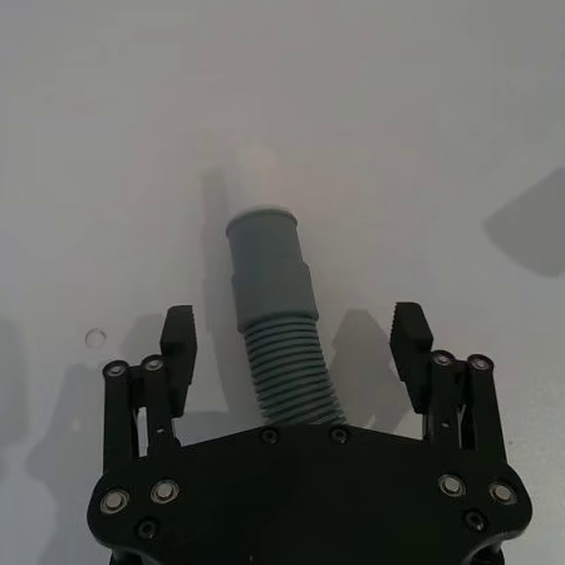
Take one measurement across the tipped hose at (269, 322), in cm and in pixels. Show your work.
Physical span: about 2.6 cm
Edge pixels: (239, 330), (317, 311)
Apparent span = sqrt((317 - 239)^2 + (330 - 311)^2) = 80 px
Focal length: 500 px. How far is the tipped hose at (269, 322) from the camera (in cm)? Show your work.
Distance = focal length * physical span / apparent span = 500 * 2.6 / 80 = 16.2 cm
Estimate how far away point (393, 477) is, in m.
0.107
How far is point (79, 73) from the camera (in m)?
0.235
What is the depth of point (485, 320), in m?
0.173
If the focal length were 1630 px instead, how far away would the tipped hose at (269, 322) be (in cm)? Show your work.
Distance = focal length * physical span / apparent span = 1630 * 2.6 / 80 = 53.0 cm
